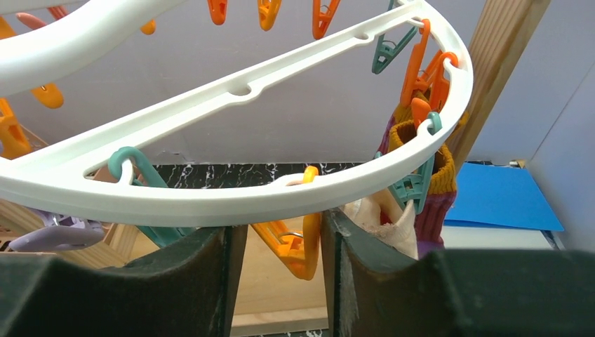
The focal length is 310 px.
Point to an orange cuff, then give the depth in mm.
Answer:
(437, 203), 257 mm

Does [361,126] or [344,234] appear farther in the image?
[361,126]

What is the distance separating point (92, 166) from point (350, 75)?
1.754ft

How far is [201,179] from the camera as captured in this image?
0.730 meters

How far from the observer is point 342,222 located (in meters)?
0.109

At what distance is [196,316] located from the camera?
71 millimetres

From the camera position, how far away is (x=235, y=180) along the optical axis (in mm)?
721

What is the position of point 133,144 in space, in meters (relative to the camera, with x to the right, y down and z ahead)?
(-0.063, -0.010, 0.115)

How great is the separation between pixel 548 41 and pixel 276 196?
62.5 cm

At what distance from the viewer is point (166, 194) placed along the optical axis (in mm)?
96

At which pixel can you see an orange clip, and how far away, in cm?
(300, 243), 14.5 cm

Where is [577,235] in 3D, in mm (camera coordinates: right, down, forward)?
(498, 114, 536)

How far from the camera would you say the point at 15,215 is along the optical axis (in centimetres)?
35.3

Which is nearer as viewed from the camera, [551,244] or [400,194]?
[400,194]

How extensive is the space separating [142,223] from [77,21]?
0.373 feet

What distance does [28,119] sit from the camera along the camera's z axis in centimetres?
71.5

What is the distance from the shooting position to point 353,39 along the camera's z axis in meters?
0.192

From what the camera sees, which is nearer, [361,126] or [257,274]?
[257,274]

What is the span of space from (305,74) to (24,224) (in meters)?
0.479
